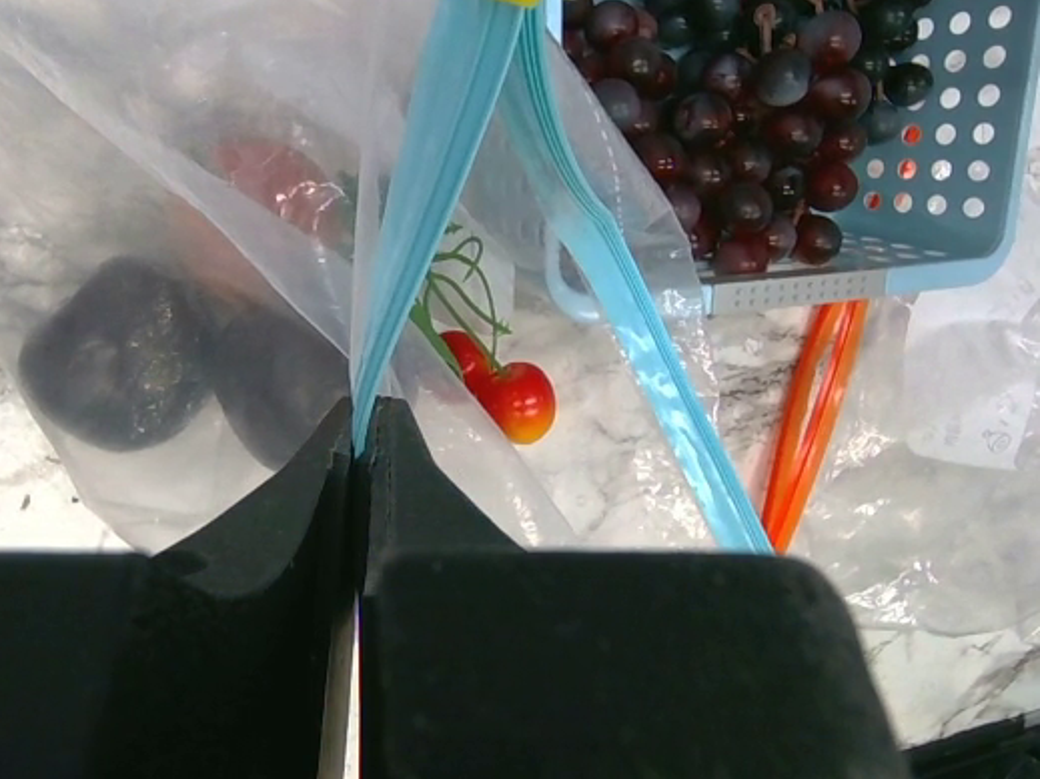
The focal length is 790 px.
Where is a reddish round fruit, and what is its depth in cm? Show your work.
Location: (515, 397)
Endpoints: (497, 422), (549, 380)
Apparent size = √((549 − 497)² + (422 − 380)²) = 67 px
Real size ≈ 2.2 cm
Depth = focal length × real size ÷ apparent size = 790 × 2.2 ÷ 67 = 25.9 cm
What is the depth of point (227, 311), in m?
0.296
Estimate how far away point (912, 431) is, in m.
0.381
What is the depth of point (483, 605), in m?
0.032
